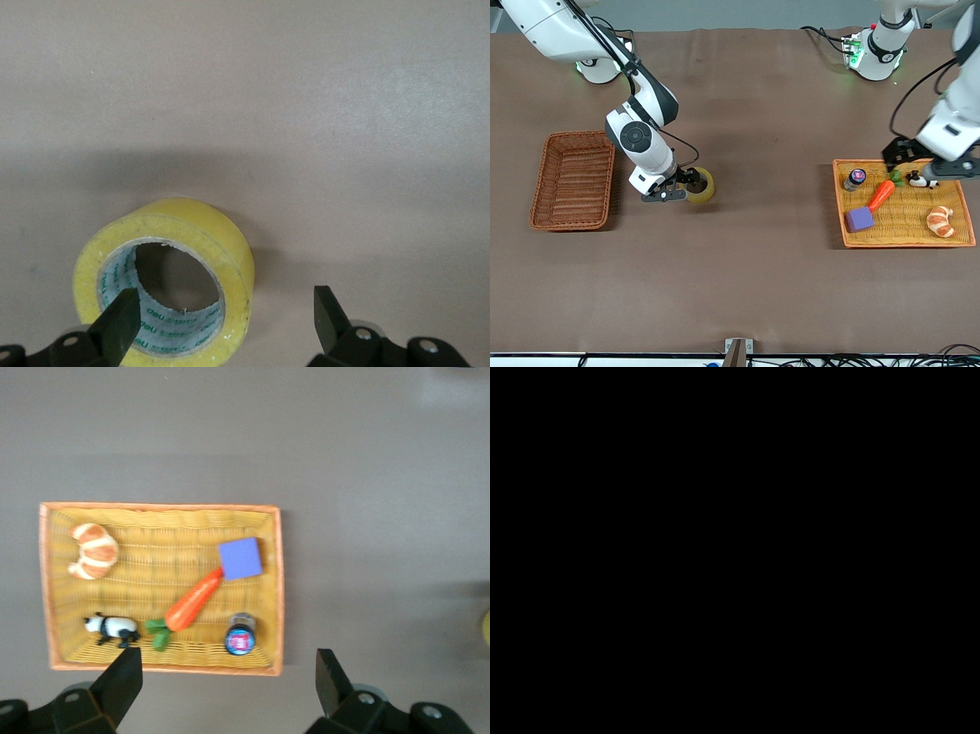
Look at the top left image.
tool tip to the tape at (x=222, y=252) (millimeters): 24
